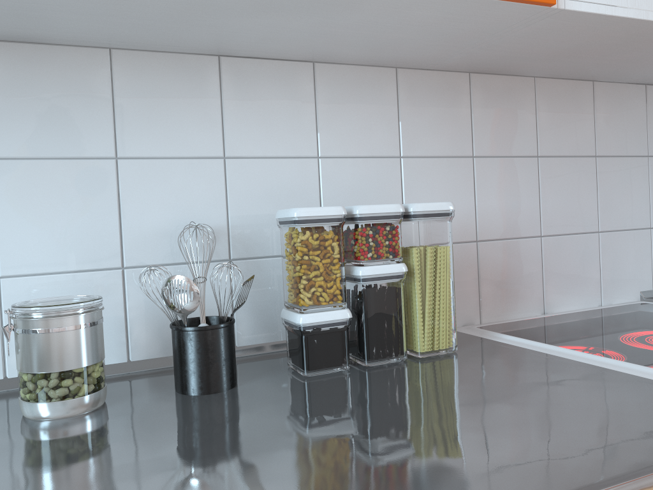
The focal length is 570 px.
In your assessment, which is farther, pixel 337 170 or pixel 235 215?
pixel 337 170

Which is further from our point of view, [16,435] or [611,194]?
[611,194]

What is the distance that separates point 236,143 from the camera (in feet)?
3.40

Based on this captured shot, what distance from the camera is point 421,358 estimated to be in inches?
37.2

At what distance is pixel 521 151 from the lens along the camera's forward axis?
4.26 feet

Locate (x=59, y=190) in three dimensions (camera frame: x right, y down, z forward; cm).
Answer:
(-41, -8, 92)

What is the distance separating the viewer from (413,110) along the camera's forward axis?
3.88ft

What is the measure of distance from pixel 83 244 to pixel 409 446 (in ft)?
2.06

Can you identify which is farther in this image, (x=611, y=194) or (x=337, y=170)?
(x=611, y=194)

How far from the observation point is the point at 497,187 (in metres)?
1.27

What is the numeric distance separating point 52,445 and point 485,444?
1.56 ft

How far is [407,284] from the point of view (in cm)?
97

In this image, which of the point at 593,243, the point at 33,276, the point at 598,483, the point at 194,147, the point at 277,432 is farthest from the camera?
the point at 593,243

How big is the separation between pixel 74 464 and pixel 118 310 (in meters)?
0.40

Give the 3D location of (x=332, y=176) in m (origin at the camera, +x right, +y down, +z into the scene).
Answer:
(0.05, -0.12, 1.11)

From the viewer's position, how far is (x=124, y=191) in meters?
0.96

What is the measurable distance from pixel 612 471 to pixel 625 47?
91 centimetres

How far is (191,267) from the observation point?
94cm

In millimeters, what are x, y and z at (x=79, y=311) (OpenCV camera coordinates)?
(-301, 96, 740)

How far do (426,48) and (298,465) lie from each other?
0.79 meters

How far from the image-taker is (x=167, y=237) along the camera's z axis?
0.99 meters

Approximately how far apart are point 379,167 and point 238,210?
1.02 ft

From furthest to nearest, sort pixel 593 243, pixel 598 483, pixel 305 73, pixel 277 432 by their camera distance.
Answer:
pixel 593 243 → pixel 305 73 → pixel 277 432 → pixel 598 483
